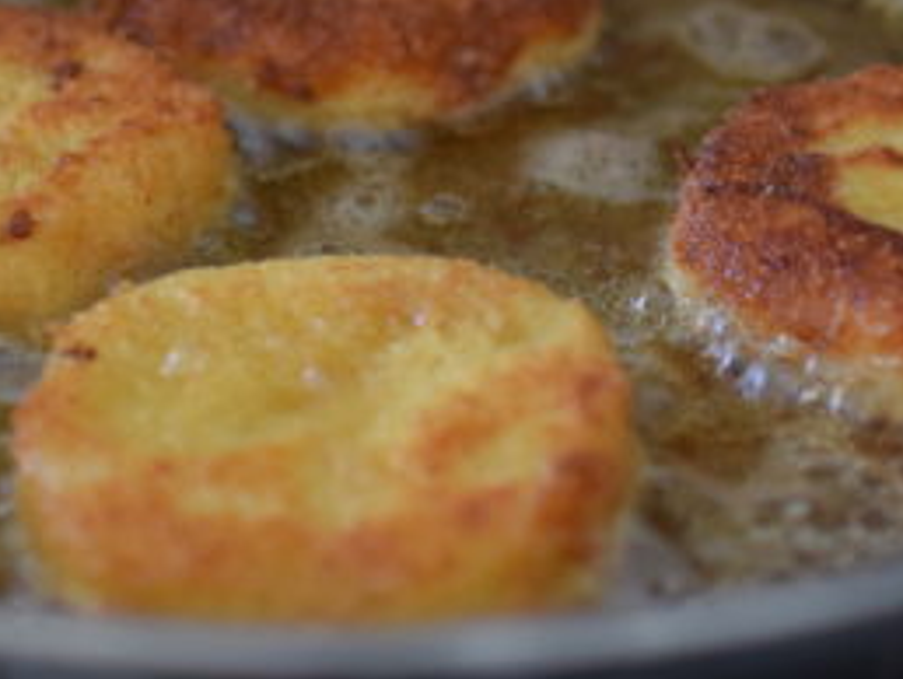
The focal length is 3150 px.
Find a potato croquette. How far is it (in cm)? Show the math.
Position in the image: (323, 446)
Edge pixels: (15, 453), (631, 439)
Apparent span = √((631 - 15)² + (453 - 439)²) = 616 px
Physical span ≈ 6.9 cm
Distance from the camera = focal length × physical span / apparent span = 3150 × 6.9 / 616 = 35.3 cm
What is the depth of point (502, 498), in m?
0.345
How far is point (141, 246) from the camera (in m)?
0.415
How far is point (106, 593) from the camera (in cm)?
34.5
